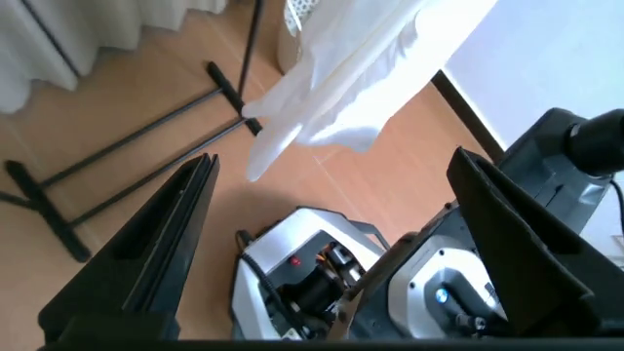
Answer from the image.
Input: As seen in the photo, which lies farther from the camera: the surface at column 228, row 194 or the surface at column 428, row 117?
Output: surface at column 428, row 117
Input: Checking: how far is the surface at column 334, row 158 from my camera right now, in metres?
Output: 1.40
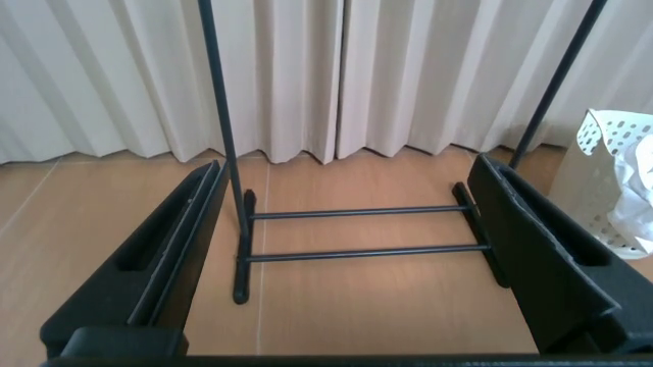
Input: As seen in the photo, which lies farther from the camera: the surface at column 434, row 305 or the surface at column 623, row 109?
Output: surface at column 623, row 109
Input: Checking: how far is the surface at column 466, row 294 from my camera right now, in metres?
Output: 0.92
